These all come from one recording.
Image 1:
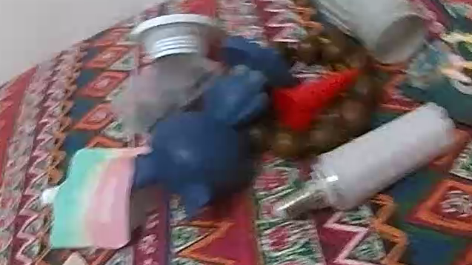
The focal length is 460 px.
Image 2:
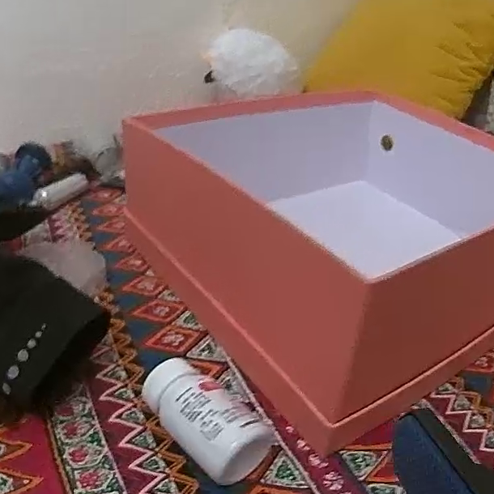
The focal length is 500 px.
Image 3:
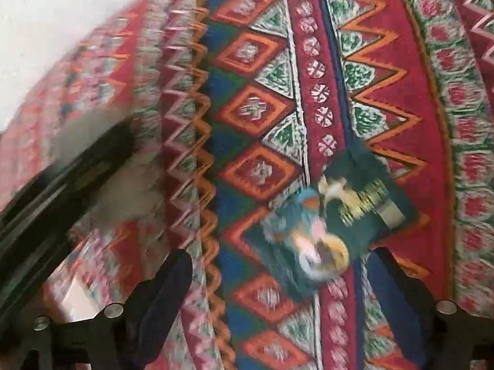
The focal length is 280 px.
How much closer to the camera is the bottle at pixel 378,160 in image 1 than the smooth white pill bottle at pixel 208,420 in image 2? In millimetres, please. 57 mm
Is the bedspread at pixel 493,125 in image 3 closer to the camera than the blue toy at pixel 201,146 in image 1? yes
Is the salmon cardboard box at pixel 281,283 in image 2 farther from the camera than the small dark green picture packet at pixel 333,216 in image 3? yes
